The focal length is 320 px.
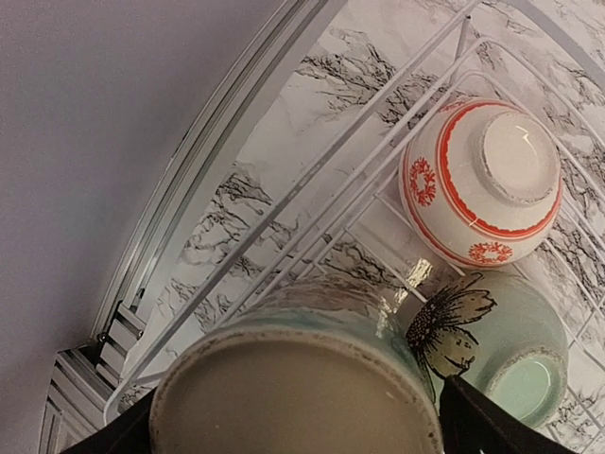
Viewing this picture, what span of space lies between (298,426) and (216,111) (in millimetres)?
249

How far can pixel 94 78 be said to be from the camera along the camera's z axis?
0.159 meters

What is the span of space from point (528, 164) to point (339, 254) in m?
0.137

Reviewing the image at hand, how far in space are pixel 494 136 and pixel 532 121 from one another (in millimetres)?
27

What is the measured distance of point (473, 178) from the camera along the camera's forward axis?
0.471ft

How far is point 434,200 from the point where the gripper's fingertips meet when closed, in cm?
12.0

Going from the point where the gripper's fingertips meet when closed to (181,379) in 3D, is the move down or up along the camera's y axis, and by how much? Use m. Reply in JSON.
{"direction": "up", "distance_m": 0.019}

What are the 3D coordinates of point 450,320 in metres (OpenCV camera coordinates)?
(0.079, 0.048, 0.161)

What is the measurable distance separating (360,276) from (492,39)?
24.4 cm

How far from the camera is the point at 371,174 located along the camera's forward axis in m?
0.225

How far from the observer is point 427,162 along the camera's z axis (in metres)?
0.164

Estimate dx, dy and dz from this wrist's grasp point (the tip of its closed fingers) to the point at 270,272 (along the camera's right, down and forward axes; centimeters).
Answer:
(-2.8, -2.5, 13.5)

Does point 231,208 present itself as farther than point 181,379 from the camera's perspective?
Yes

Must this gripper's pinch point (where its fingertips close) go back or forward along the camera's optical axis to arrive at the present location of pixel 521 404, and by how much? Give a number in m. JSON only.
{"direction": "forward", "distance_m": 0.030}

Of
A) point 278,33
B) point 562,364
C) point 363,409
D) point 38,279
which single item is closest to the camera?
point 363,409

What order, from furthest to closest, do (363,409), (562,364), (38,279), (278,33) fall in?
(278,33), (38,279), (562,364), (363,409)

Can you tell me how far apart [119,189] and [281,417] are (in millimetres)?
242

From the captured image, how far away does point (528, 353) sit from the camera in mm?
122

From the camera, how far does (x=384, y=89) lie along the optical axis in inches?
8.98

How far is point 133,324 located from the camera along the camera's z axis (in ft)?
0.838

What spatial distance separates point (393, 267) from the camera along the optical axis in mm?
219

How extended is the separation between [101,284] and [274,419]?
0.283 m

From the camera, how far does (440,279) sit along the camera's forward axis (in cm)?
21.4

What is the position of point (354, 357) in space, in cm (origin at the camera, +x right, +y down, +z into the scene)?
(1.0, 2.5, 6.2)

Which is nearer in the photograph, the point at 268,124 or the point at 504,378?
the point at 504,378

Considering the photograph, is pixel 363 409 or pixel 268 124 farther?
pixel 268 124

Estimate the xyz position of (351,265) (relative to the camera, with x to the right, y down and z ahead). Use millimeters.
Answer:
(30, 22, 222)
